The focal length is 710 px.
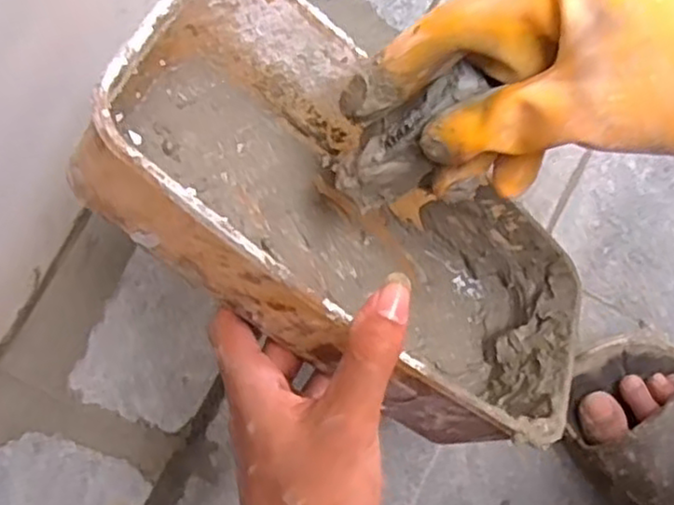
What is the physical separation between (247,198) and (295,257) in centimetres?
3.7

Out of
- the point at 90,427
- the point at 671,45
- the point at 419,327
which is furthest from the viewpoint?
the point at 90,427

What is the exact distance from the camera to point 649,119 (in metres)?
0.243

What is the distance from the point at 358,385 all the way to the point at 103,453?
0.241m

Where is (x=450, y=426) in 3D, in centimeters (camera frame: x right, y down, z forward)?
(5.6, 8.5, 34.8)

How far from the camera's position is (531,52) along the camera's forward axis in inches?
10.52

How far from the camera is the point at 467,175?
12.09 inches

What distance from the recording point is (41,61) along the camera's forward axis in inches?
11.25

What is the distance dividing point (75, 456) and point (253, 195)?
213 mm

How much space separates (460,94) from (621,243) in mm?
272

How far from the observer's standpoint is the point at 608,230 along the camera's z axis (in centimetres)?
50.5

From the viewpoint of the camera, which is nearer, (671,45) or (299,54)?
(671,45)

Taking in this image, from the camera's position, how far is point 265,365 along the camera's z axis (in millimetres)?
301

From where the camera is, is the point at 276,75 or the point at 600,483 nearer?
the point at 276,75

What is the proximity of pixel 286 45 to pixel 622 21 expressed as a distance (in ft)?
0.497

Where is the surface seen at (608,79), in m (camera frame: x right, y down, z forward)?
(0.093, -0.059, 0.244)

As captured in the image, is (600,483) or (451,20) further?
(600,483)

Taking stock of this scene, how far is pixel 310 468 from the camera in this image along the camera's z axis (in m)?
0.262

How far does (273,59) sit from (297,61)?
0.012 metres

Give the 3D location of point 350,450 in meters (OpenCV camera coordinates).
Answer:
(0.005, 0.073, 0.261)

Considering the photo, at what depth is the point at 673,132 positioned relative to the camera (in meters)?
0.244

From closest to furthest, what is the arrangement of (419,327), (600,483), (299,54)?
1. (299,54)
2. (419,327)
3. (600,483)

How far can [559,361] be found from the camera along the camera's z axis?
36.1cm
